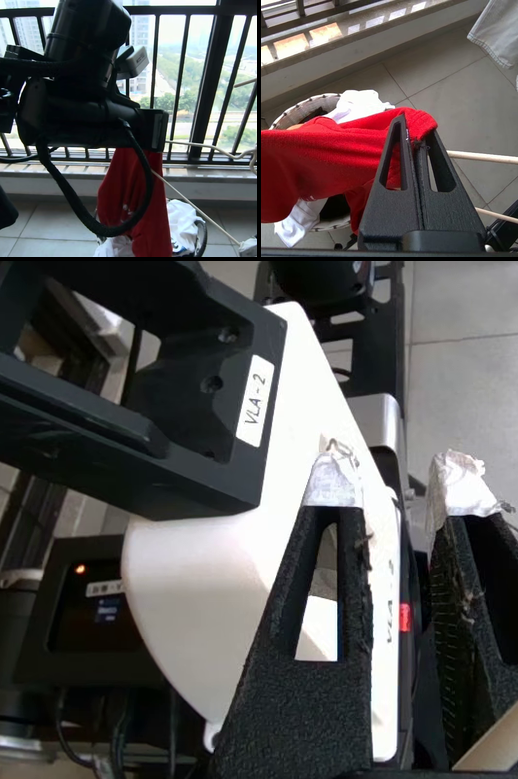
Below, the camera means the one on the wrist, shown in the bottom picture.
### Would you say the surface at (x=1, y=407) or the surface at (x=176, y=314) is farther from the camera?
the surface at (x=176, y=314)

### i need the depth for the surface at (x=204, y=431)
0.241 m

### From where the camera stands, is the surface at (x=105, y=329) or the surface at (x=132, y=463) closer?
the surface at (x=132, y=463)

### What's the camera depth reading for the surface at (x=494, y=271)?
1.195 m

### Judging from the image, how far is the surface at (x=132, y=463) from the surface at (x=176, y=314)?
0.082 m

